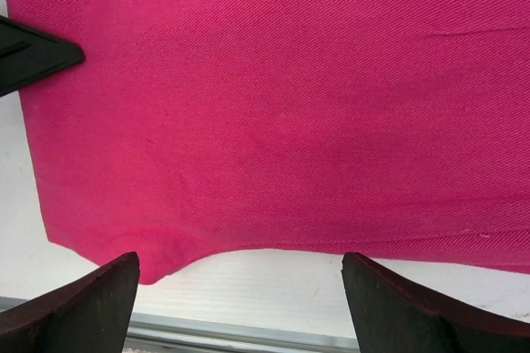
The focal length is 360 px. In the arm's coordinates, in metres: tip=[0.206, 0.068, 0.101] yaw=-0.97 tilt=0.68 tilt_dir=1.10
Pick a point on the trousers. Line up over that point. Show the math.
Trousers: pixel (266, 121)
Spot straight below the gripper: (293, 203)
Offset right in the image ≈ -0.017 m
Offset up in the image ≈ 0.054 m
Image right, in the arm's axes = (cos(yaw), sin(yaw)) = (cos(-0.97), sin(-0.97)) = (0.565, -0.825)
Image up, in the arm's axes = (-sin(yaw), cos(yaw)) = (0.825, 0.565)
Move = offset right * image right + offset up * image up = -0.017 * (0.565, -0.825) + 0.054 * (0.825, 0.565) = (0.035, 0.045) m
New position = tip + move = (0.206, 0.068) + (0.035, 0.045) = (0.241, 0.113) m
Distance to move = sqrt(0.035^2 + 0.045^2) = 0.057 m
Lined up before the move (within 0.02 m)? 0.057 >= 0.02, so no
